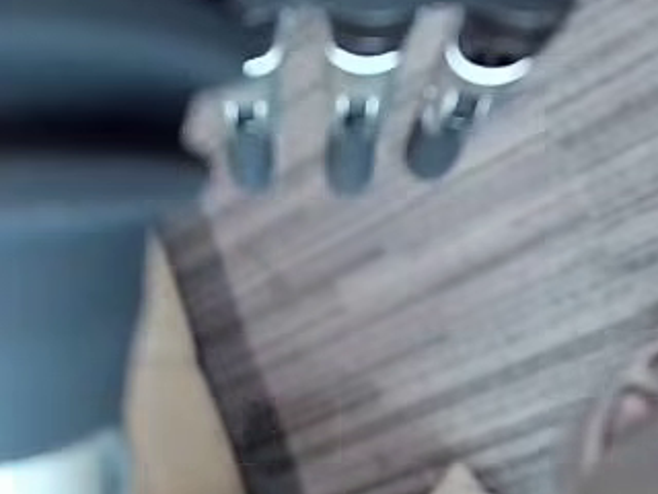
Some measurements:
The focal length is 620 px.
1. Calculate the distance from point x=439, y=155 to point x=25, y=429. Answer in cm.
11.5 cm
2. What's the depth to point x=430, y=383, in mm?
558 mm
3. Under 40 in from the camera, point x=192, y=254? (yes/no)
Yes
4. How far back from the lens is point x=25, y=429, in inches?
3.4 in
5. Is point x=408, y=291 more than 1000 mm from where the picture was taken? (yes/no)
No
